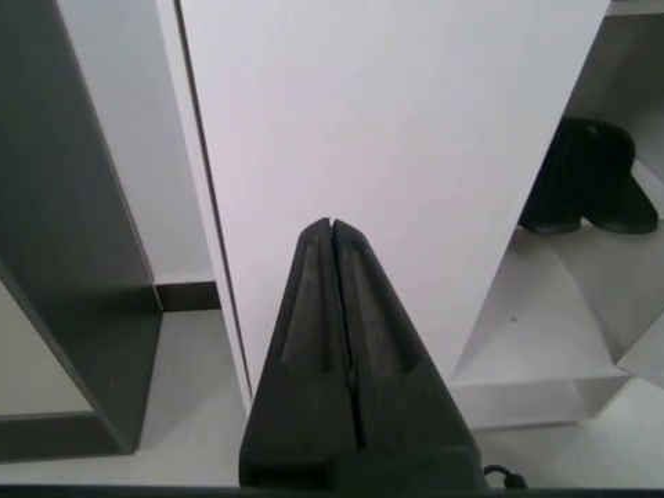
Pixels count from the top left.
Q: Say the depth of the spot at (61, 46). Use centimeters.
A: The depth is 47.4 cm.
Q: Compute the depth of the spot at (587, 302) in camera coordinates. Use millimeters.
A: The spot at (587, 302) sits about 679 mm away.
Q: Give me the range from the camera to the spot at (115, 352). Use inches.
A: 22.8 in, roughly.
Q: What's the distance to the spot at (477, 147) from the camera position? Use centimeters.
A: Close to 32.3 cm.
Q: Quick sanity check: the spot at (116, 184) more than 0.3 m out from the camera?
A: yes
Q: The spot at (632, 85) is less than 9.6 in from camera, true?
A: no
